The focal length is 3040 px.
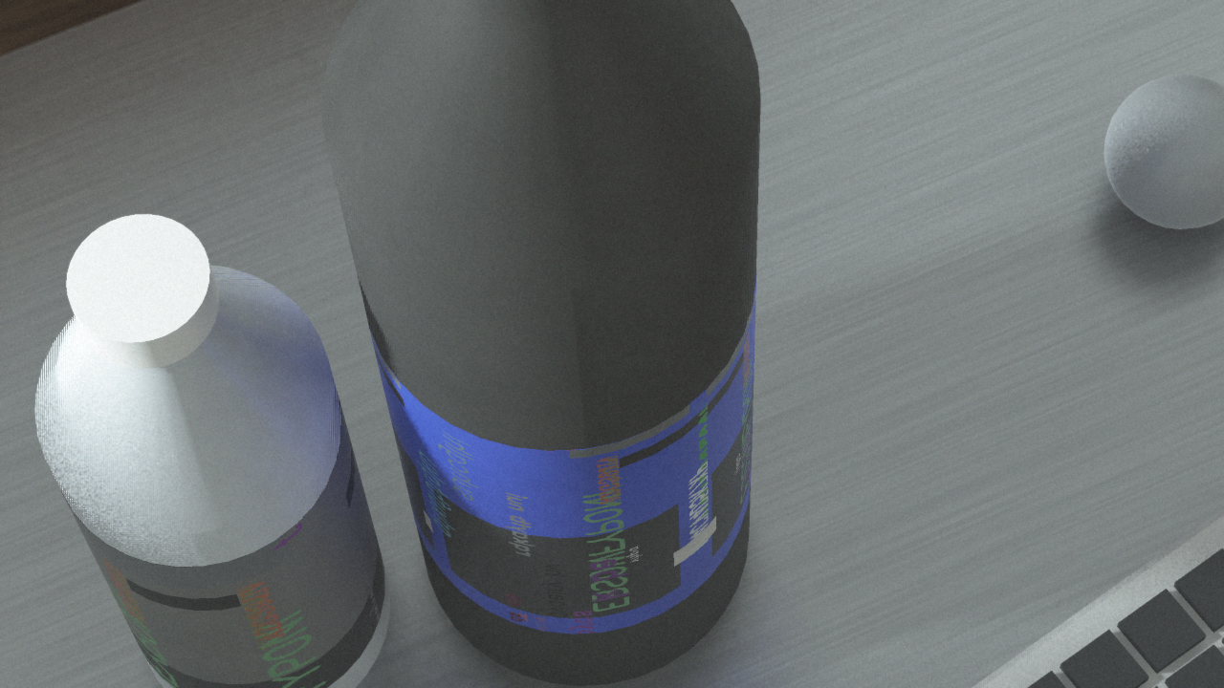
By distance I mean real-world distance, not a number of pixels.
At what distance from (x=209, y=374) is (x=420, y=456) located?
0.067m

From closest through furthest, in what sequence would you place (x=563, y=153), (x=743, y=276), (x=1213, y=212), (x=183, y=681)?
(x=563, y=153) → (x=743, y=276) → (x=183, y=681) → (x=1213, y=212)

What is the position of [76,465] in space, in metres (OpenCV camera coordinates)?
(-0.118, 0.027, 0.671)

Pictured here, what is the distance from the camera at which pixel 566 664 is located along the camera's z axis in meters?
0.784

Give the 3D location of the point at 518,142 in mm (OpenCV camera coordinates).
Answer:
(-17, -38, 569)

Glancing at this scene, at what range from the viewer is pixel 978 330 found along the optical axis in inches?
33.05

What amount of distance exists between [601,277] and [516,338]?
29 mm

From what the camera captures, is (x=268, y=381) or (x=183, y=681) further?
(x=183, y=681)

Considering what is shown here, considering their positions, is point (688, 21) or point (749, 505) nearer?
point (688, 21)

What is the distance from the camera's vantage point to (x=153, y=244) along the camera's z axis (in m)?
0.637

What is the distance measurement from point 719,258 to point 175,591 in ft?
0.557

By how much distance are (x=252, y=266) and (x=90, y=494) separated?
19.1 centimetres

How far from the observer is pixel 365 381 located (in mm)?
839

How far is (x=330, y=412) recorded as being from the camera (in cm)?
68.5

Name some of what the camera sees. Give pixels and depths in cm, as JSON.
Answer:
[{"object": "bottle", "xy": [210, 467], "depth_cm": 66.3}]

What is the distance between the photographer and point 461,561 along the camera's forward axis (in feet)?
2.444

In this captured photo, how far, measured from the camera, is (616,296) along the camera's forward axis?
597 millimetres

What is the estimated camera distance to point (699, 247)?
60.1 cm
